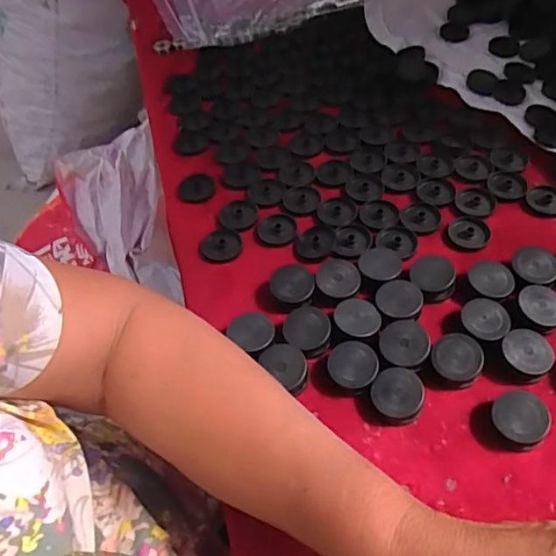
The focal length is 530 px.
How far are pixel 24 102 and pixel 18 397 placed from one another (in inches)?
54.49

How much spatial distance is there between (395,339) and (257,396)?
12.0 centimetres

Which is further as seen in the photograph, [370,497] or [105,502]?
[105,502]

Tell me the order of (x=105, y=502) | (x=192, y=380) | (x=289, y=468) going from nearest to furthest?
(x=289, y=468) → (x=192, y=380) → (x=105, y=502)

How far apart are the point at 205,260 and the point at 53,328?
17.4 centimetres

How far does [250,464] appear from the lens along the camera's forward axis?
0.26m

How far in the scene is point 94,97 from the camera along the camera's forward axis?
1.43 m

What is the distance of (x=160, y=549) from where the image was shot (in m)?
0.34

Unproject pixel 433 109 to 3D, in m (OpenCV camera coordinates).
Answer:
(0.154, -0.167, 0.509)

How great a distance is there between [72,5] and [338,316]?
1230mm

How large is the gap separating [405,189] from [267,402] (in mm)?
256

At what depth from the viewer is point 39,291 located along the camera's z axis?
0.27 meters

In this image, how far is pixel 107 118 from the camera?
146.5cm

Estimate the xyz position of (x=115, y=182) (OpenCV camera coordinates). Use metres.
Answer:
(-0.256, -0.152, 0.857)

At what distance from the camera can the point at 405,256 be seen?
0.41 meters

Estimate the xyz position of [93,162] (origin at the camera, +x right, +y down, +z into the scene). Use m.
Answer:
(-0.303, -0.191, 0.893)

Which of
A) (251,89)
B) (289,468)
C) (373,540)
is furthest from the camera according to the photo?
(251,89)

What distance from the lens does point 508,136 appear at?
18.36 inches

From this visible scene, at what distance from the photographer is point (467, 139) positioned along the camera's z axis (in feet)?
1.55

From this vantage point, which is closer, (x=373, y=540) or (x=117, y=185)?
(x=373, y=540)

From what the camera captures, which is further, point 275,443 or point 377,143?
point 377,143

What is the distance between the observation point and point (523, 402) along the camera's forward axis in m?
0.31

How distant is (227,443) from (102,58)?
130.9 centimetres
